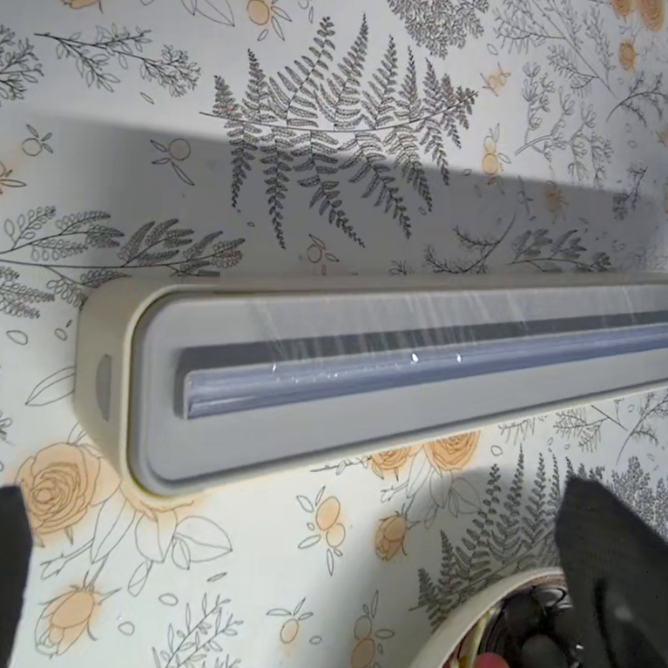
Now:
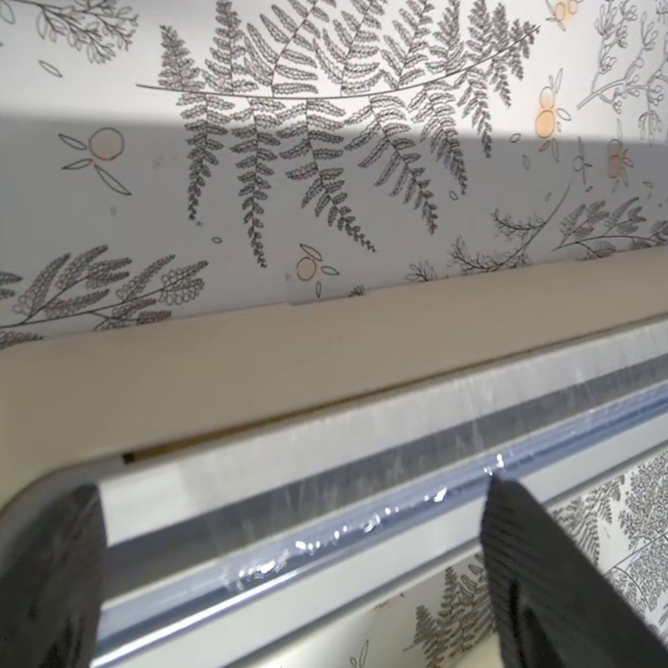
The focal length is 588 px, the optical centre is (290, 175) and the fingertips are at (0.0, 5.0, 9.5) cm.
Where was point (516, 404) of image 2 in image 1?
[470, 324]
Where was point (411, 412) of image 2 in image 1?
[392, 307]
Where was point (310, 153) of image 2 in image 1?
[314, 169]
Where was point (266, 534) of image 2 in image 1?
[301, 357]
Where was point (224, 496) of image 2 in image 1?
[275, 333]
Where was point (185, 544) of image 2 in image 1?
[245, 355]
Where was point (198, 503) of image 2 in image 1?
[258, 333]
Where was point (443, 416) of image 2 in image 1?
[416, 318]
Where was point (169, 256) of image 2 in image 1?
[218, 231]
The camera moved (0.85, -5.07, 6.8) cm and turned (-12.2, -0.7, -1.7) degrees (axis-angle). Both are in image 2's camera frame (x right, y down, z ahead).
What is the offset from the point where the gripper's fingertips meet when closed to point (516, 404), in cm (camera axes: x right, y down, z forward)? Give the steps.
In image 1: (470, 324)
Lens distortion: small
Without the rotation = (470, 324) rotated by (12.2, 0.7, 1.7) degrees = (470, 201)
Disparity in y = 201 - 404 = -203 px
Pixels from centre = 201 - 175 = 26 px
Depth = (focal length · move down - pixels from centre · move ahead) / disparity = (588 · (-5.07) - 26 · 6.8) / (-203) = (-2981.16 - 176.8) / (-203) = -3157.96 / (-203) = 15.6 cm
Right of the camera ≈ 6.0 cm
Down from the camera ≈ 5.7 cm
From the fingertips = (right, down, depth) - fingertips = (6.0, 5.7, 15.6) - (0.0, 5.0, 9.5) = (6.0, 0.7, 6.1) cm
Would closing now pinch that exact spot? no
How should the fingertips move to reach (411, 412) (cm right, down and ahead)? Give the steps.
In image 1: (392, 307)
Lens distortion: small
Without the rotation = (392, 307) rotated by (12.2, 0.7, 1.7) degrees = (395, 183)
Disparity in y = 183 - 412 = -229 px
Pixels from centre = 183 - 175 = 8 px
Depth = (focal length · move down - pixels from centre · move ahead) / disparity = (588 · (-5.07) - 8 · 6.8) / (-229) = (-2981.16 - 54.4) / (-229) = -3035.56 / (-229) = 13.3 cm
Right of the camera ≈ 2.7 cm
Down from the camera ≈ 5.0 cm
From the fingertips = (right, down, depth) - fingertips = (2.7, 5.0, 13.3) - (0.0, 5.0, 9.5) = (2.7, 0.0, 3.8) cm
Would closing now pinch that exact spot? no
